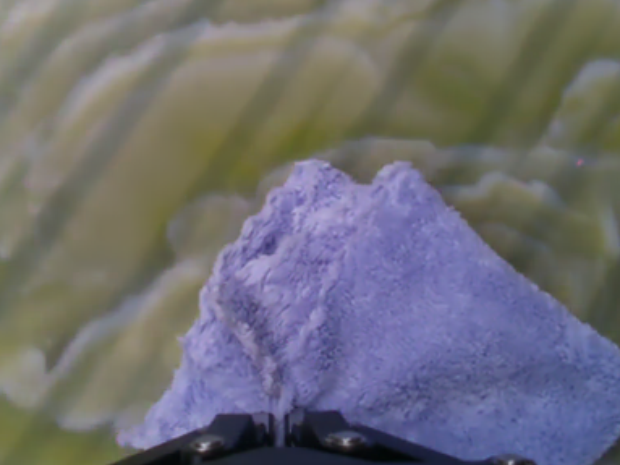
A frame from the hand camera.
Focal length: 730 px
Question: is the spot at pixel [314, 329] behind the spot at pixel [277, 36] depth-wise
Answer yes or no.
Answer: No.

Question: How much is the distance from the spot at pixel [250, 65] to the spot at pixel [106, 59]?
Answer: 5.4 centimetres.

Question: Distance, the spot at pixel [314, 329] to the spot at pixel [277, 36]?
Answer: 12.3 centimetres.

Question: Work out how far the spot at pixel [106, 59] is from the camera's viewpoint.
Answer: 27.4 centimetres.

